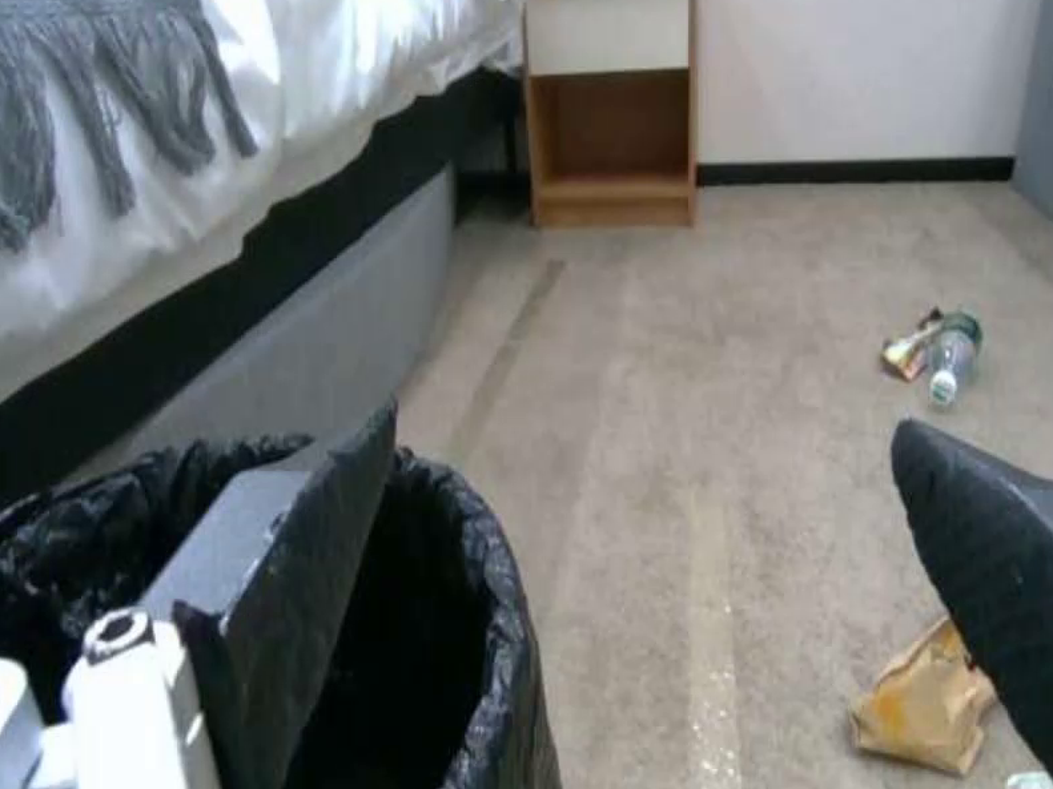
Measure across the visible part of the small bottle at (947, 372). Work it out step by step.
Real size ~ 14.2 cm
Edges: (937, 405), (966, 314)
Size in the image = sqrt((966 - 937)**2 + (405 - 314)**2) = 96 px
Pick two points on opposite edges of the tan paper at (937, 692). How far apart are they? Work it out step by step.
Real size ~ 8.6 cm
Edges: (880, 676), (986, 707)
Size in the image = sqrt((986 - 880)**2 + (707 - 676)**2) = 110 px
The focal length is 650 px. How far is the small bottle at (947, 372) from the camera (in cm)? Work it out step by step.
Distance = focal length * real size / size in the image = 650 * 14.2 / 96 = 96.1 cm
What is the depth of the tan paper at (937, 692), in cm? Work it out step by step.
Distance = focal length * real size / size in the image = 650 * 8.6 / 110 = 50.8 cm
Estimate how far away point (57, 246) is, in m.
0.410
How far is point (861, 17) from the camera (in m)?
1.636
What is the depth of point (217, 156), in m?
0.551
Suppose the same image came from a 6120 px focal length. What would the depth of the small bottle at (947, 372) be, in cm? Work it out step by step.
Distance = focal length * real size / size in the image = 6120 * 14.2 / 96 = 905.2 cm
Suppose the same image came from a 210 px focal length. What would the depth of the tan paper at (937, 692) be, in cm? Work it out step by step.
Distance = focal length * real size / size in the image = 210 * 8.6 / 110 = 16.4 cm
